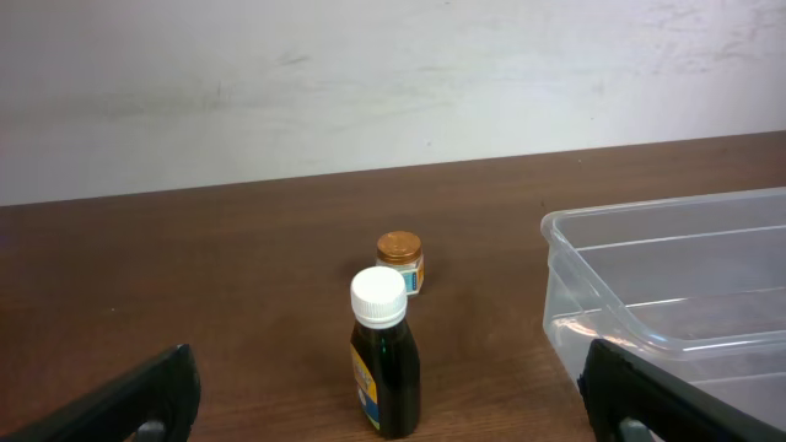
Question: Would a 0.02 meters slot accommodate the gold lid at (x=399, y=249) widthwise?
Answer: No.

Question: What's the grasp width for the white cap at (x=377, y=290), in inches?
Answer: 1.1 inches.

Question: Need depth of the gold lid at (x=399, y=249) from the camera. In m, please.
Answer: 0.349 meters.

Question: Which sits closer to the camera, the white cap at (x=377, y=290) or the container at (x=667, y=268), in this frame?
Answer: The white cap.

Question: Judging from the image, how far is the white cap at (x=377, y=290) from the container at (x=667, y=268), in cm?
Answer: 25.9 centimeters.

